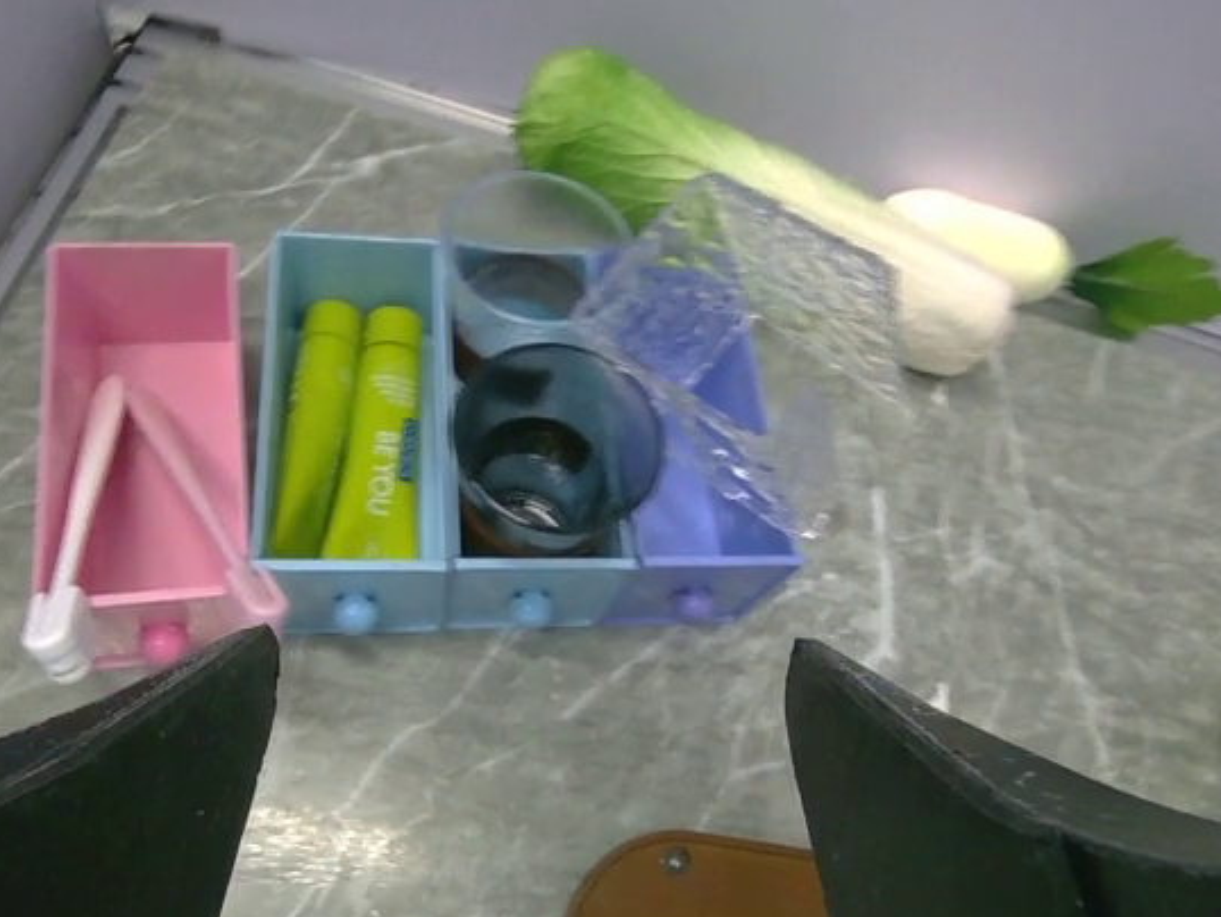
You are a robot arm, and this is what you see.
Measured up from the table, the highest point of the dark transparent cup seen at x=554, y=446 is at 11.1 centimetres.
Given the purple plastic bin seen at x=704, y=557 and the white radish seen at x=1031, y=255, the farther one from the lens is the white radish.
